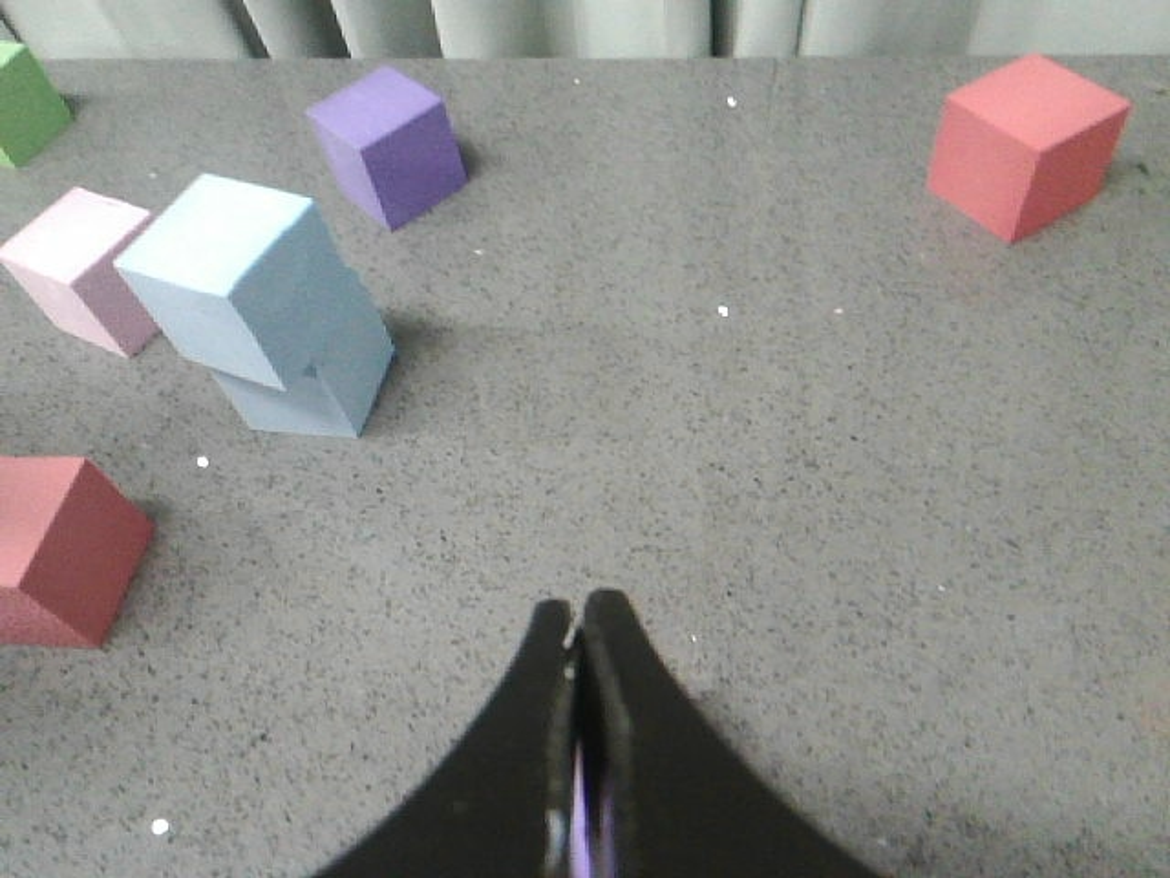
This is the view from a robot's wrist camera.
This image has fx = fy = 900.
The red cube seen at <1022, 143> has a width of 95mm.
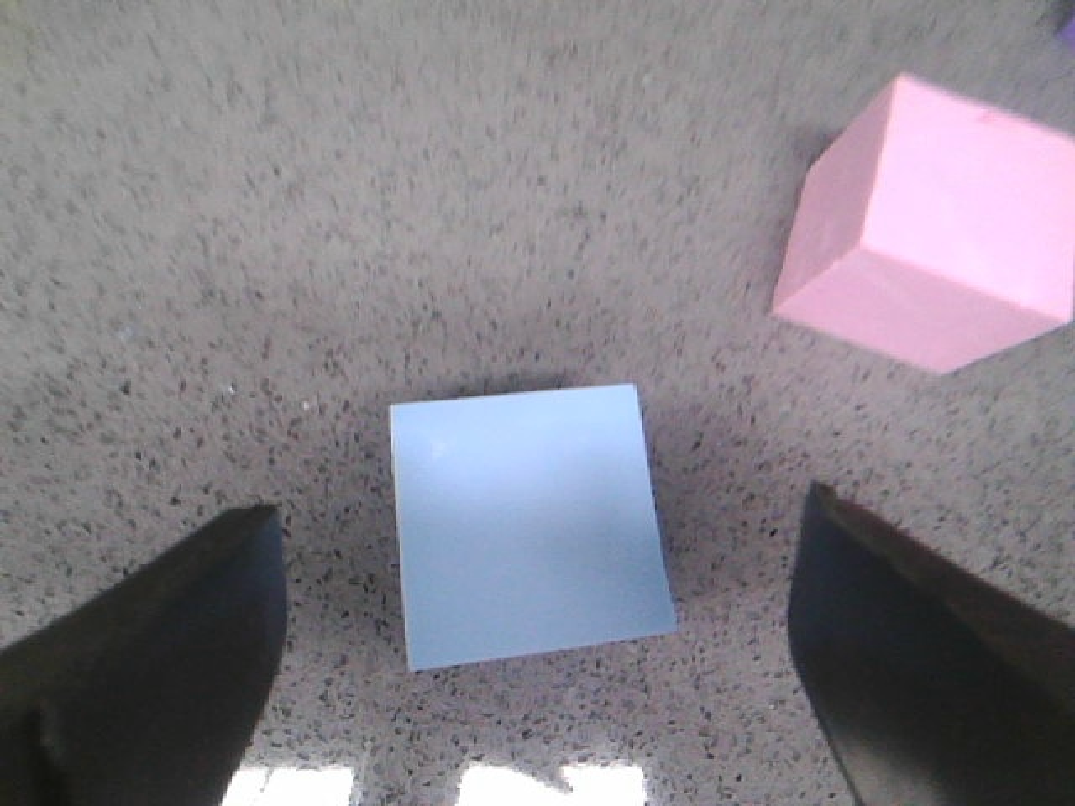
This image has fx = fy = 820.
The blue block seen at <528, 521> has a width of 60mm.
